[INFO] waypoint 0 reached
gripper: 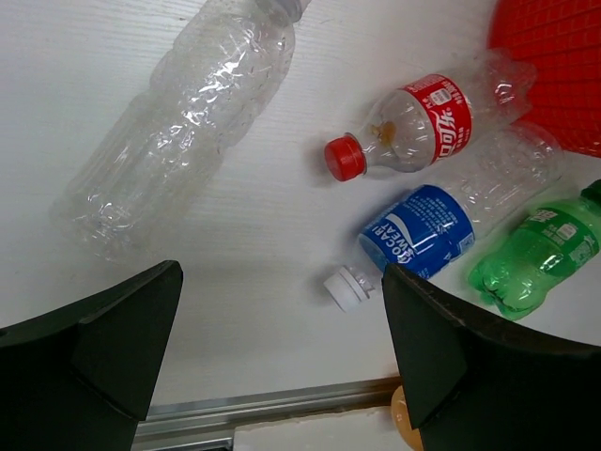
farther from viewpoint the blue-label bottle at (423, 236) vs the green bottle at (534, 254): green bottle
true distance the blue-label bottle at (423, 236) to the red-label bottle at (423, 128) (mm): 77
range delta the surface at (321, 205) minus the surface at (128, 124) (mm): 57
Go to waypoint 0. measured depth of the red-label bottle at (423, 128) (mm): 243
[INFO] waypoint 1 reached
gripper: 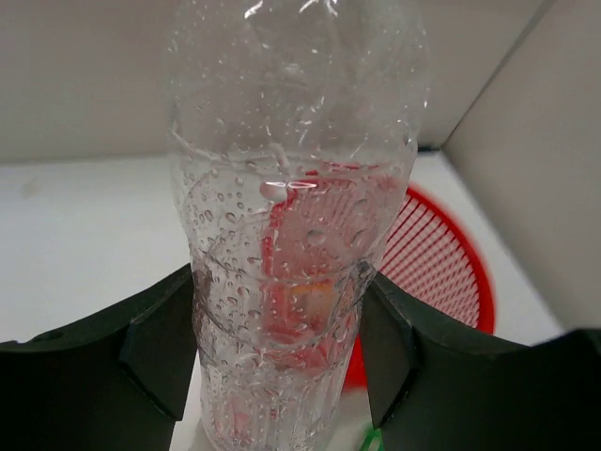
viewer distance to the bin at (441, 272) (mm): 466
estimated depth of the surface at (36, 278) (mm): 476
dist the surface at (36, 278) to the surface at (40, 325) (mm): 65
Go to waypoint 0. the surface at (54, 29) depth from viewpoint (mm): 216
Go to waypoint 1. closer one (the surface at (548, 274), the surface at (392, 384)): surface at (392, 384)
